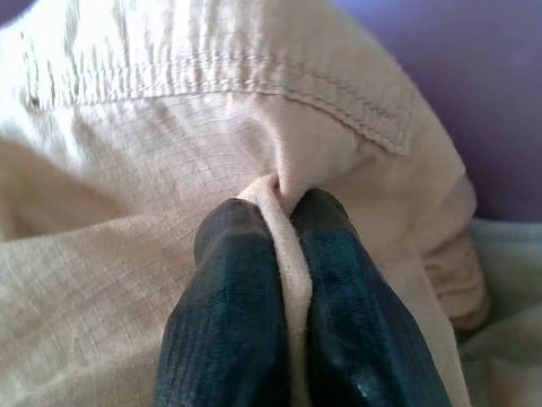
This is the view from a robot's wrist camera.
camera range to the surface at x=477, y=237 ... 147 millimetres
the surface at x=23, y=332 depth (from camera) ... 83 millimetres
3D distance between the surface at x=333, y=143 and the surface at x=61, y=253 ... 61 millimetres
